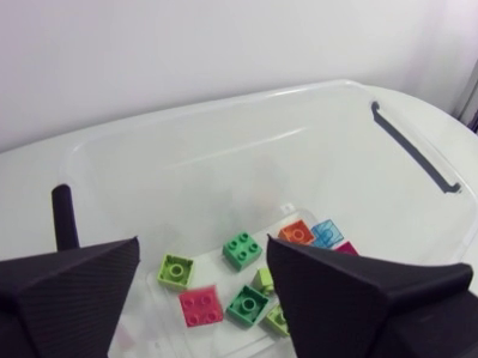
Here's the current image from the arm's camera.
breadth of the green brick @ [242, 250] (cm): 4
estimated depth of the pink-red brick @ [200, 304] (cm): 24
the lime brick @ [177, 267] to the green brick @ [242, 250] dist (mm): 71
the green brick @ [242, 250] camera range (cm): 28
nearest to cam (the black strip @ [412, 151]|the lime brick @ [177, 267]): black strip
